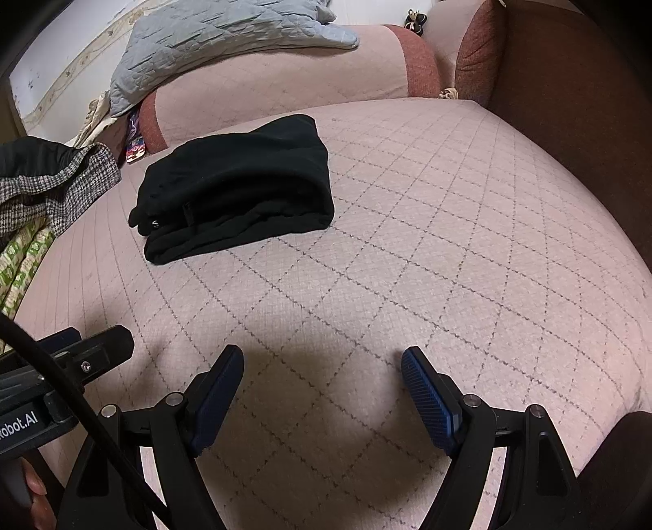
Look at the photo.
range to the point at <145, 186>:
21.5 cm.
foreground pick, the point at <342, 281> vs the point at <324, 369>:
The point at <324, 369>.
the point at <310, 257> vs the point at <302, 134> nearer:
The point at <310, 257>.
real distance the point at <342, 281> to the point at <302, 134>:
18.4 cm.
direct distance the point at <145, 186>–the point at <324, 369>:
26.5 cm.
